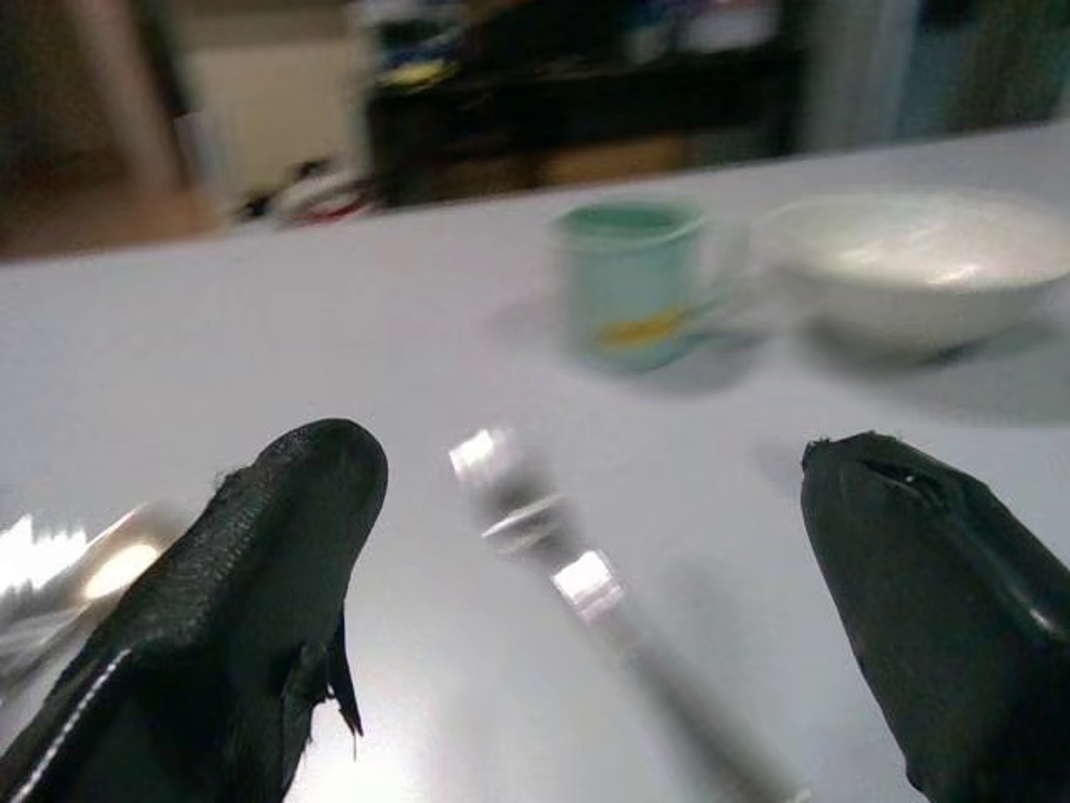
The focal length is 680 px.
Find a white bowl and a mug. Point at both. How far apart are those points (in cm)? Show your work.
White bowl: pixel (957, 255), depth: about 40.7 cm
Mug: pixel (629, 251), depth: about 33.7 cm
Offset across the image: about 20.9 cm
Depth offset = 40.7 - 33.7 = 7.0 cm
Straight-line distance = sqrt(offset across the image^2 + depth offset^2) = sqrt(20.9^2 + 7.0^2) = 22.0 cm
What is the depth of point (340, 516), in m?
0.08
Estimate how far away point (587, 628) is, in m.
0.23
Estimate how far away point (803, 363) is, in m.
0.37
